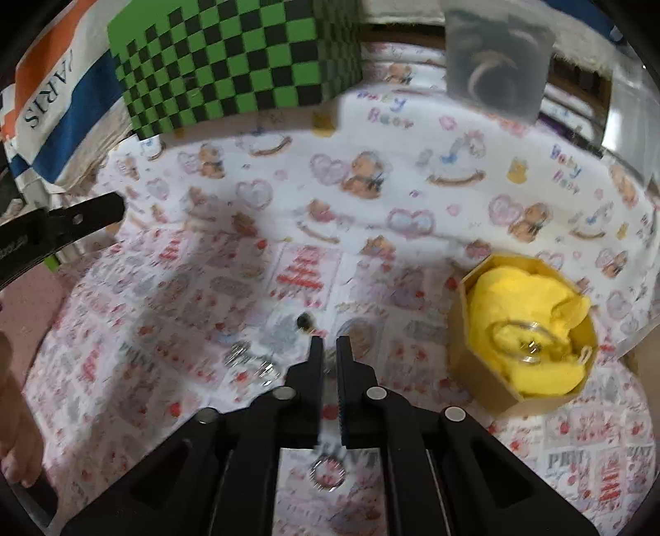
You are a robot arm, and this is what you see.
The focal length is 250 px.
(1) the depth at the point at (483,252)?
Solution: 7.0 inches
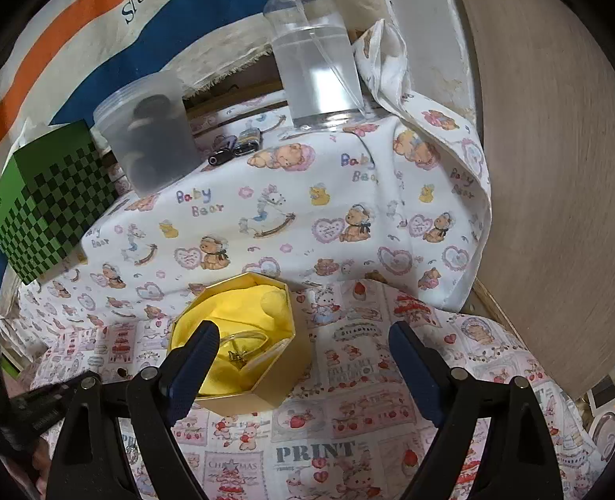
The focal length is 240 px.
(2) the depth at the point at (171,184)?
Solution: 7.2 inches
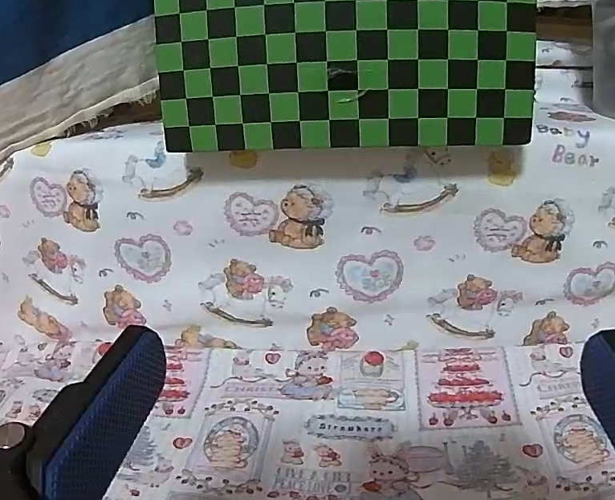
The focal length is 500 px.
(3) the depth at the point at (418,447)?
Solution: 8.9 inches
